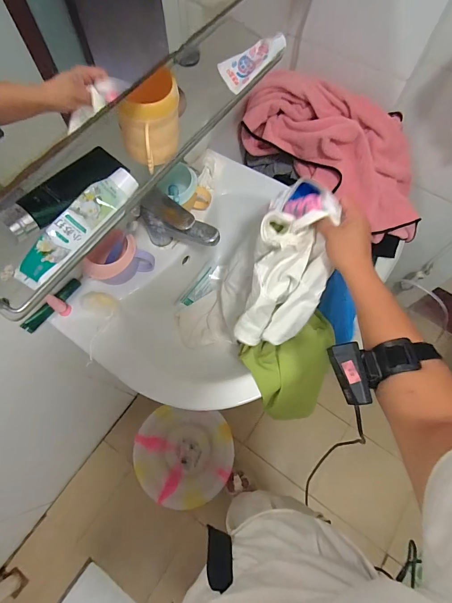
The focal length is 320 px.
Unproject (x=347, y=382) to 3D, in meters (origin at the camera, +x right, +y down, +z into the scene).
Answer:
(0.137, 0.091, 0.362)

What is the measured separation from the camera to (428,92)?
28.63 inches

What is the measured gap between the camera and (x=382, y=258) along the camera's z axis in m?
0.859

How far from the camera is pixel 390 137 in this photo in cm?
73.5

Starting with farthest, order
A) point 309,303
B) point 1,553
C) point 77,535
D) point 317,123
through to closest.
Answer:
1. point 77,535
2. point 1,553
3. point 317,123
4. point 309,303

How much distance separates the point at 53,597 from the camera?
1.020 meters

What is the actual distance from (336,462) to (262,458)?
0.845ft

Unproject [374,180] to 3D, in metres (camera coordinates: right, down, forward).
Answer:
(0.345, -0.281, 0.741)

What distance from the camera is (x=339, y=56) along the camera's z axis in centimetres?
70.8

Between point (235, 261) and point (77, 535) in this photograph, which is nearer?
point (235, 261)

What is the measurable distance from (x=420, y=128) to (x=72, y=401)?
129.4 cm

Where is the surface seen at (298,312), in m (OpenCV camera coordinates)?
(0.109, 0.017, 0.481)

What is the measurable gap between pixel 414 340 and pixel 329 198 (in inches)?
8.22

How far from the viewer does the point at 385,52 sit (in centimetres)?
65.5

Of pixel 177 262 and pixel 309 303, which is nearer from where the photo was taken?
pixel 309 303

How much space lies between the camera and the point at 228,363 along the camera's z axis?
0.656 meters

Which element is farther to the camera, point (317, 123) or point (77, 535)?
point (77, 535)

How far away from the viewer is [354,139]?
2.341 feet

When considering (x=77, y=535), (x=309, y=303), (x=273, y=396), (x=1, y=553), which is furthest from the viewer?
(x=77, y=535)

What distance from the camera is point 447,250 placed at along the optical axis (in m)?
1.013

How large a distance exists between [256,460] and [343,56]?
4.003 ft

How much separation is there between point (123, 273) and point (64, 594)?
114.3cm

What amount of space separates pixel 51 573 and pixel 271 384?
3.591 ft
